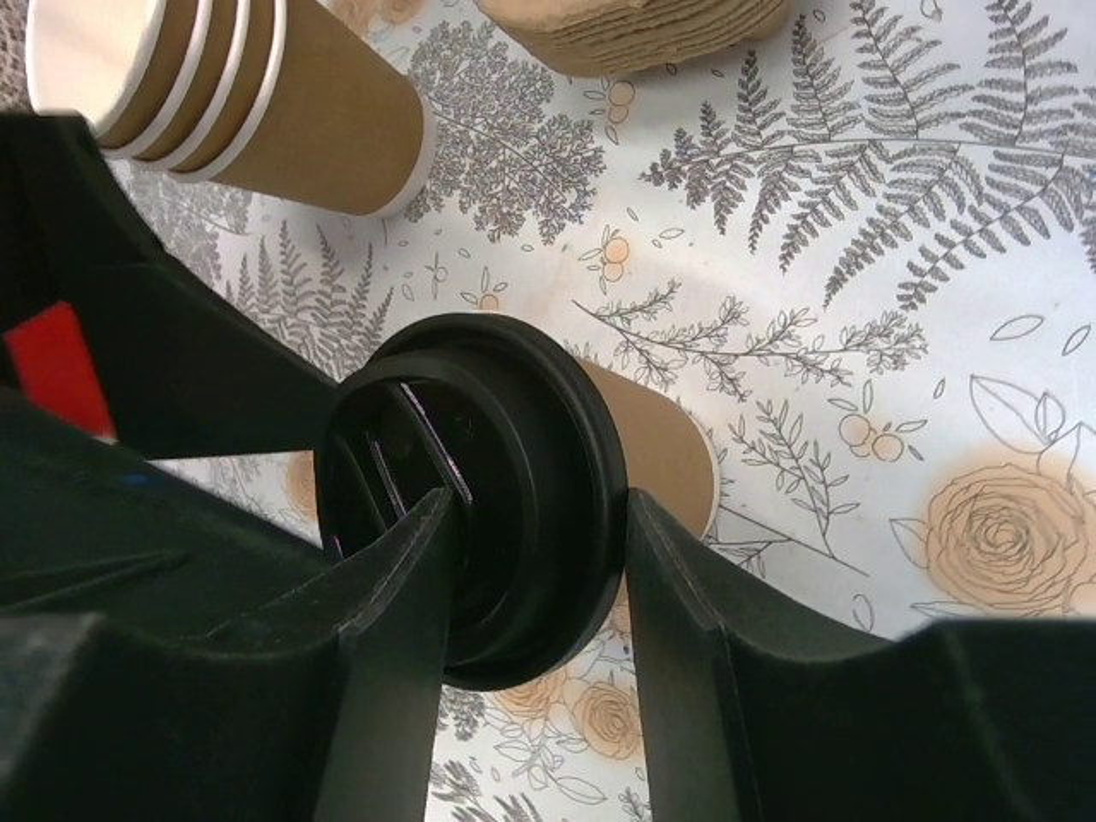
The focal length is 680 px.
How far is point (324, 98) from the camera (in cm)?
24.4
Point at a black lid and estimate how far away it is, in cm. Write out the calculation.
Pixel: (470, 403)
Endpoints: (367, 365), (602, 619)
Size in pixels = sqrt((602 - 367)**2 + (619 - 365)**2) = 346 px
True size ~ 7.5 cm
Depth = focal length * true size / size in pixels = 680 * 7.5 / 346 = 14.7 cm
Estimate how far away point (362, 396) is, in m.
0.155
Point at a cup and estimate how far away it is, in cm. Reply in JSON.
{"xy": [336, 136], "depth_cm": 25.8}
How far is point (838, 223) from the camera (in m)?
0.208
